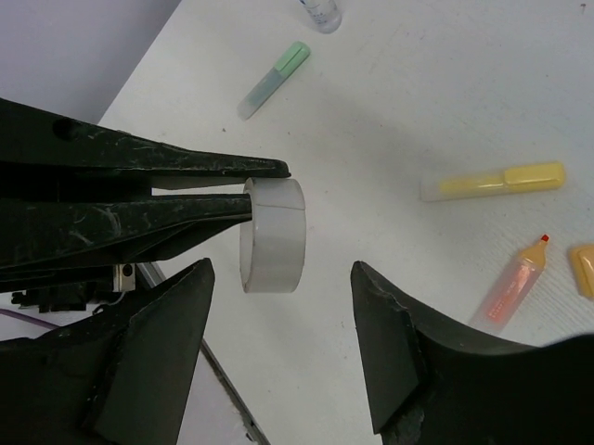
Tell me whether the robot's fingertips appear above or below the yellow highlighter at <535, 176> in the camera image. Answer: Below
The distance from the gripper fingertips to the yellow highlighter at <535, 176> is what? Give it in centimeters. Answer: Approximately 27 cm
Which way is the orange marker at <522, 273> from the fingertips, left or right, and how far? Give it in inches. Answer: Right 8 in
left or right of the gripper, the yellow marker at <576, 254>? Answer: Right
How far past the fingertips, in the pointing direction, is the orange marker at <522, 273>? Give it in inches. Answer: Approximately 3 in
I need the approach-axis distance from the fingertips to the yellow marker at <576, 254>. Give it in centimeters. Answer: Approximately 9 cm
